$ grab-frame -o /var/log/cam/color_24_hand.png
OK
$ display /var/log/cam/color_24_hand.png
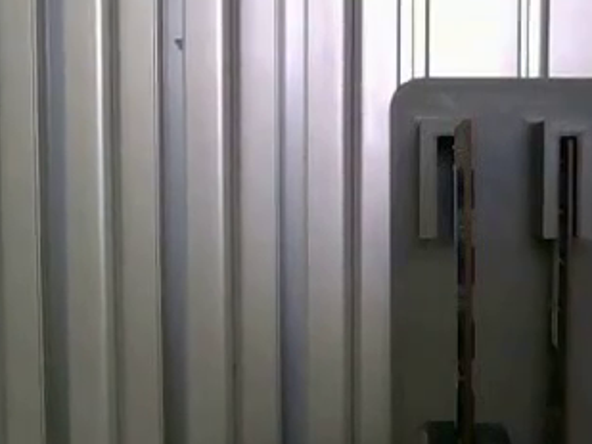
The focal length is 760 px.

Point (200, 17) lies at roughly 0.251 metres from the camera.
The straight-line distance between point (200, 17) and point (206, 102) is 0.027 metres.
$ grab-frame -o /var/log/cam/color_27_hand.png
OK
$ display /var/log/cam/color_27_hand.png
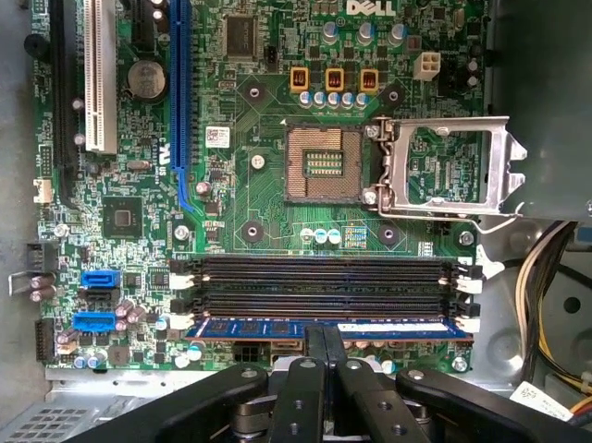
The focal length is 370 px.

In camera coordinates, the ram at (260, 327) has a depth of 0.186 metres.
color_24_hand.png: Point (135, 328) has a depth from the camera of 0.261 metres.
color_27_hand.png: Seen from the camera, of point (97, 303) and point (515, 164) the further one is point (97, 303).
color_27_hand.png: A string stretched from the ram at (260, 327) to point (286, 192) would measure 0.072 metres.
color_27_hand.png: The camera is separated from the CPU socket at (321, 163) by 0.199 metres.
